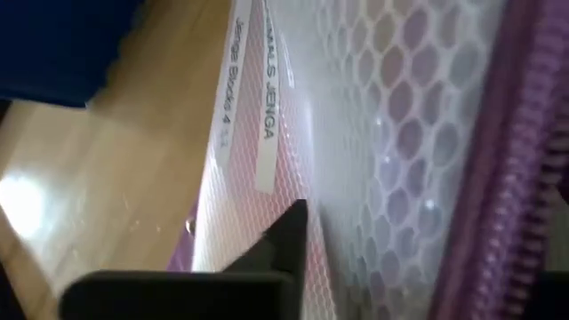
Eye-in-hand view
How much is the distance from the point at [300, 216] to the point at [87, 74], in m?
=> About 0.31 m, straight-line.
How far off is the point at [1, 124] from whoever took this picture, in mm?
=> About 386 mm.
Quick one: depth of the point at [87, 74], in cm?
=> Estimated at 29 cm.
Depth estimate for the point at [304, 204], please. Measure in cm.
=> It's 10 cm away.
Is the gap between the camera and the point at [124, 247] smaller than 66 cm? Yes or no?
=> yes
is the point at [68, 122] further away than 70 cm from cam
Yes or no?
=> no
